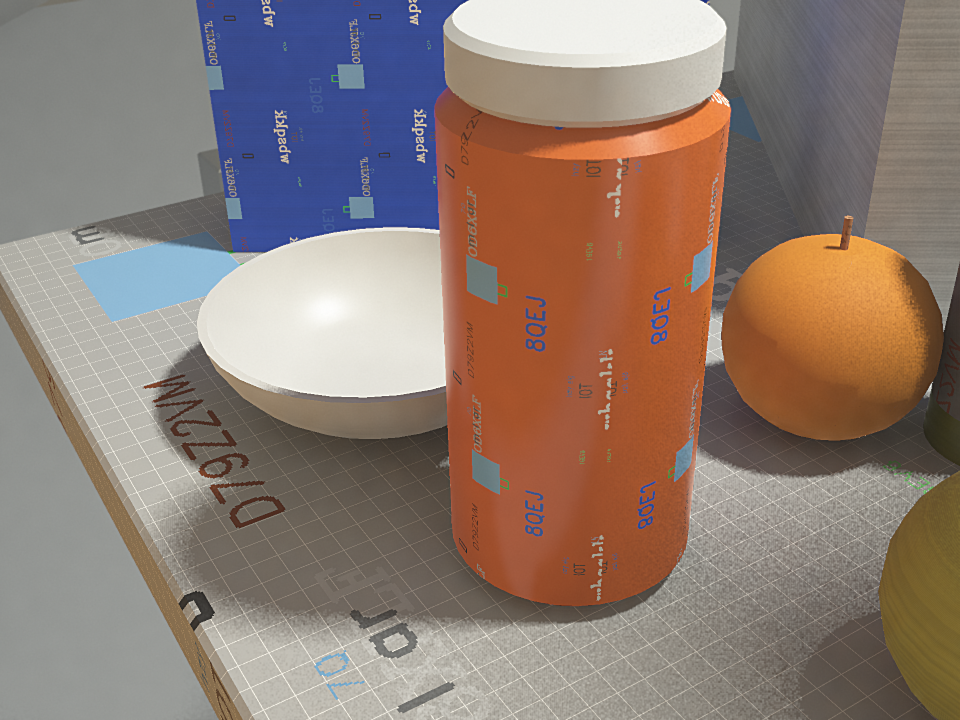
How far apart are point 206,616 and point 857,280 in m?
0.20

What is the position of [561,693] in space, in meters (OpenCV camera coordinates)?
(0.020, 0.081, 0.277)

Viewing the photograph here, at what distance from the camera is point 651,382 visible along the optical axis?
0.859ft

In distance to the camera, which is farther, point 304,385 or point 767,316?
point 304,385

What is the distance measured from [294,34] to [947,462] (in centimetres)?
27.8

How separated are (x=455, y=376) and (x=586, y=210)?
0.06 m

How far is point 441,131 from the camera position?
0.817 ft

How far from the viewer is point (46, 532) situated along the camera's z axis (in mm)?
1751

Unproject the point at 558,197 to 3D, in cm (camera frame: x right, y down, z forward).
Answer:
(1.6, -3.3, 23.4)

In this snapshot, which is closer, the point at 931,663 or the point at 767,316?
the point at 931,663

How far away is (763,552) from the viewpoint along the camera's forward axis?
318 millimetres

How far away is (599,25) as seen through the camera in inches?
9.42

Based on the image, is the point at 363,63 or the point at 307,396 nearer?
the point at 307,396

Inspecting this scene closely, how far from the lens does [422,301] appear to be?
421 mm

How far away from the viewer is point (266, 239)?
0.48m

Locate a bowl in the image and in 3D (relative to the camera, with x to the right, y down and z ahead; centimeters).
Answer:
(336, 333), at (-5.2, -1.0, 41.4)

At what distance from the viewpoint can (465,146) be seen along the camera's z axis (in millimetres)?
241

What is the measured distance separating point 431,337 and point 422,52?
0.11 meters
